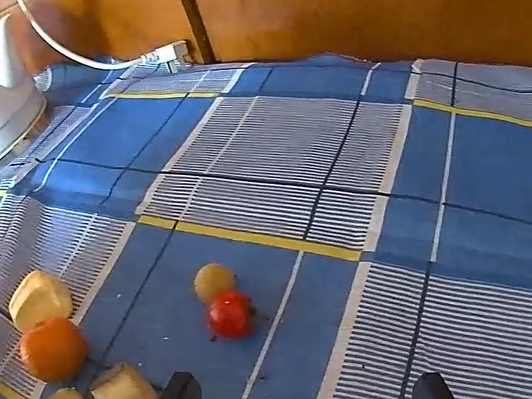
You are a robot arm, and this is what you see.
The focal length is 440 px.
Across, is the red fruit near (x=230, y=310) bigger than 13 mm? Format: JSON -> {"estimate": true}
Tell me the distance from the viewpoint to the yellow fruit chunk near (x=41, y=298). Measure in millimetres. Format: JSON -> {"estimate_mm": 248}
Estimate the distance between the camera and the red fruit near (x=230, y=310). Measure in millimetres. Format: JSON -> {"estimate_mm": 226}
